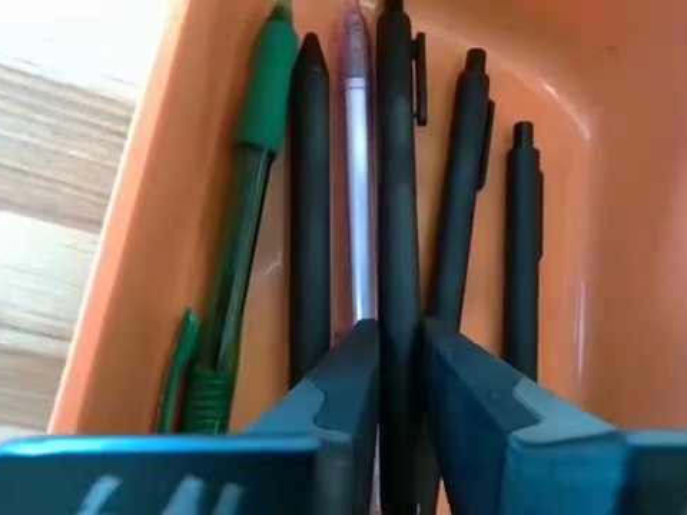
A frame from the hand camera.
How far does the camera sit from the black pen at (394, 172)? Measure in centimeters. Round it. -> 11 centimeters
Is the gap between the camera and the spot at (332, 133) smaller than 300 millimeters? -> yes
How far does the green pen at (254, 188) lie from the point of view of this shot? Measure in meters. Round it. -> 0.11 meters
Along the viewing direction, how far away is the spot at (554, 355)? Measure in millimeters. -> 138 millimeters
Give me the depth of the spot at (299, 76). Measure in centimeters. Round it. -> 12 centimeters
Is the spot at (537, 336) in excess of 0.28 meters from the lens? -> no
